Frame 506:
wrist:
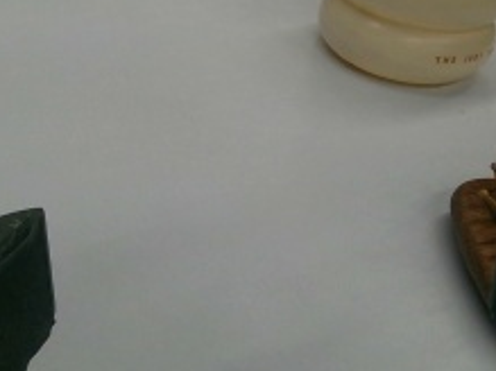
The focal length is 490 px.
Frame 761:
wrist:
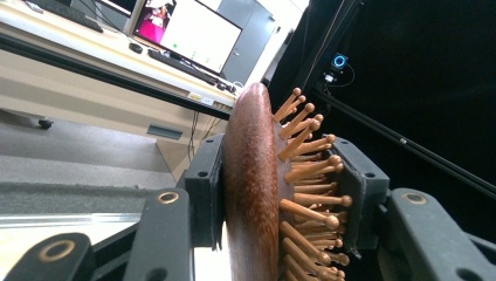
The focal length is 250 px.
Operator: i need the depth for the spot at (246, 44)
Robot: Approx. 186.5 inches
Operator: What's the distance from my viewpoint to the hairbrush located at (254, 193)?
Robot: Approx. 3.0 inches
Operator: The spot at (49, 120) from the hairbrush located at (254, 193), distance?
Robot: Approx. 79.5 inches
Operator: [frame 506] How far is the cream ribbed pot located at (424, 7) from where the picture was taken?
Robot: Approx. 9.9 inches
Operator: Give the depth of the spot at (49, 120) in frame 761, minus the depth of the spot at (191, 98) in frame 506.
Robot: 54.1 inches
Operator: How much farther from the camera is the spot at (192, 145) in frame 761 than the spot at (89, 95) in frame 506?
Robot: 57.9 inches
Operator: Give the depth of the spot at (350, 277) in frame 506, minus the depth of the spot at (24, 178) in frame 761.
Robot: -40.3 inches
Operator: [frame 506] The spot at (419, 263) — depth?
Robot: Approx. 7.3 inches
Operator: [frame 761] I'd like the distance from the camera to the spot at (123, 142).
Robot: Approx. 75.5 inches
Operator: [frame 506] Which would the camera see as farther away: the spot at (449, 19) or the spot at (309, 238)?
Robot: The spot at (449, 19)
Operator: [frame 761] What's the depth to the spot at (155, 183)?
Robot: Approx. 66.5 inches
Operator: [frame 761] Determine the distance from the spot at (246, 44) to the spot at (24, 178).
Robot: Approx. 164.7 inches
